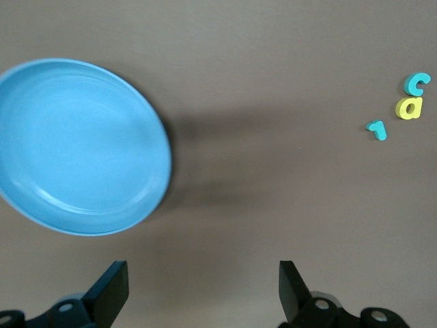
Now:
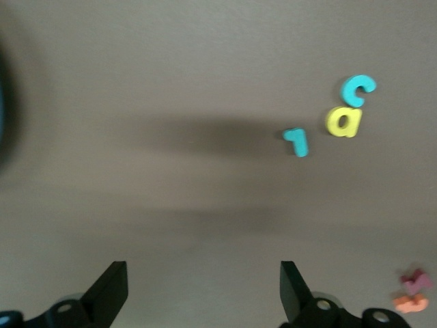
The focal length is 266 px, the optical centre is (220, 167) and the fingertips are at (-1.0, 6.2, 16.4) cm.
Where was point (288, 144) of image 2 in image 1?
[371, 133]
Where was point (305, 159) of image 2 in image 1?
[386, 141]
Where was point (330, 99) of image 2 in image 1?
[397, 94]
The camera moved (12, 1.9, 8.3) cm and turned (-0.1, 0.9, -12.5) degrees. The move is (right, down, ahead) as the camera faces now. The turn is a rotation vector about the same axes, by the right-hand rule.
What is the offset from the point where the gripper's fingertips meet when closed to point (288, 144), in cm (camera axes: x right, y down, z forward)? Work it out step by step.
Same point in image 1: (371, 133)
Lens distortion: small
With the camera's turn undone = (371, 133) rotated by (0.1, -0.9, 12.5) degrees = (369, 166)
Disparity in x = 369 − 288 = 81 px
Pixels from centre = 369 − 220 = 149 px
Depth = (focal length × move right − pixels from centre × move ahead) / disparity = (266 × 12 − 149 × 8.3) / 81 = (3192 − 1236.7) / 81 = 1955.3 / 81 = 24.1 cm
Right of the camera = (x − centre x) × depth / focal length = (288 − 220) × 24.1 / 266 = 6.2 cm
Down from the camera = (y − centre y) × depth / focal length = (144 − 167) × 24.1 / 266 = -2.1 cm
From the fingertips = (right, down, depth) − fingertips = (6.2, -2.1, 24.1) − (-1.0, 6.2, 16.4) = (7.2, -8.3, 7.7) cm
Between the fingers? no
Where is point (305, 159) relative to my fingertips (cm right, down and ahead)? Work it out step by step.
Same point in image 1: (386, 141)
Lens distortion: small
With the camera's turn undone = (386, 141) rotated by (0.1, -0.9, 12.5) degrees = (382, 177)
Disparity in x = 382 − 305 = 77 px
Pixels from centre = 382 − 220 = 162 px
Depth = (focal length × move right − pixels from centre × move ahead) / disparity = (266 × 12 − 162 × 8.3) / 77 = (3192 − 1344.6) / 77 = 1847.4 / 77 = 24.0 cm
Right of the camera = (x − centre x) × depth / focal length = (305 − 220) × 24.0 / 266 = 7.7 cm
Down from the camera = (y − centre y) × depth / focal length = (159 − 167) × 24.0 / 266 = -0.7 cm
From the fingertips = (right, down, depth) − fingertips = (7.7, -0.7, 24.0) − (-1.0, 6.2, 16.4) = (8.7, -6.9, 7.6) cm
Between the fingers? no
